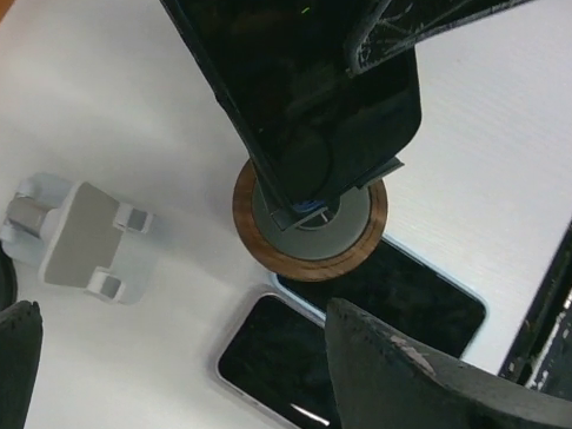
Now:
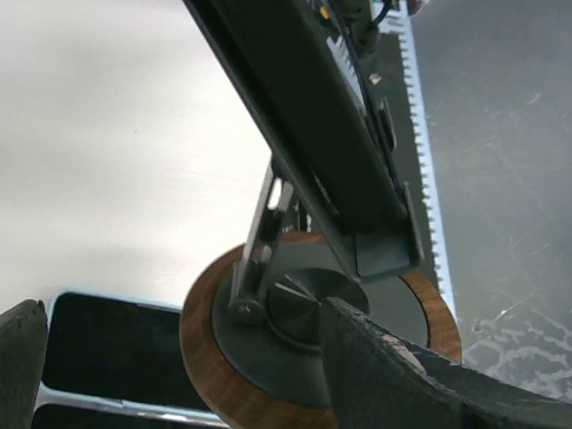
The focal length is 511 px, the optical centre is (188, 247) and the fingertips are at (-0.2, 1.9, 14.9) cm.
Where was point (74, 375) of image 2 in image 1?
[302, 284]
